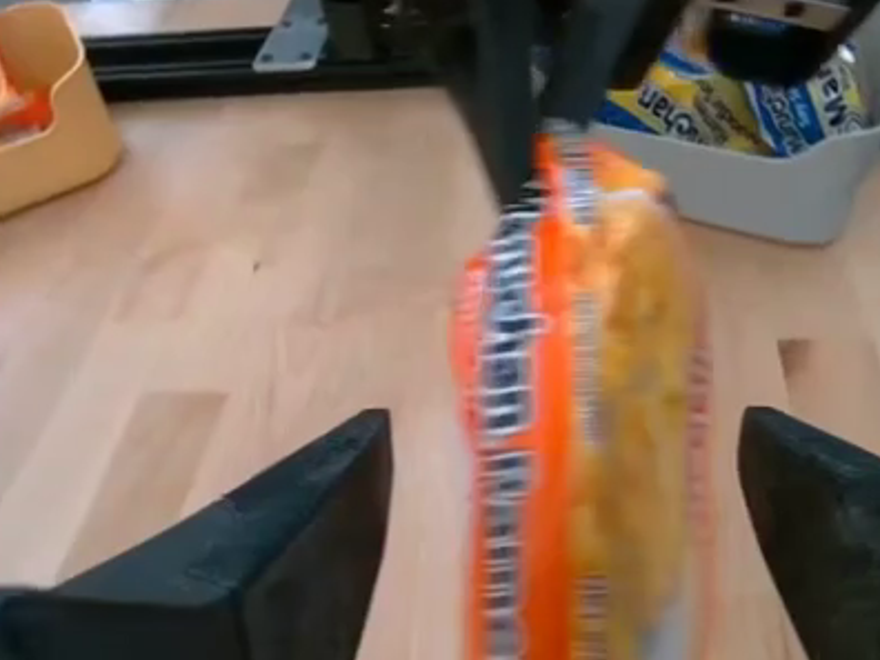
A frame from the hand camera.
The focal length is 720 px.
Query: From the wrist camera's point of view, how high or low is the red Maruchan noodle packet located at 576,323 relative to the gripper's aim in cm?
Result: up by 1.6 centimeters
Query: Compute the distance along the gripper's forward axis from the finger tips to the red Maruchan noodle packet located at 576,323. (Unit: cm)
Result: 1.4 centimeters
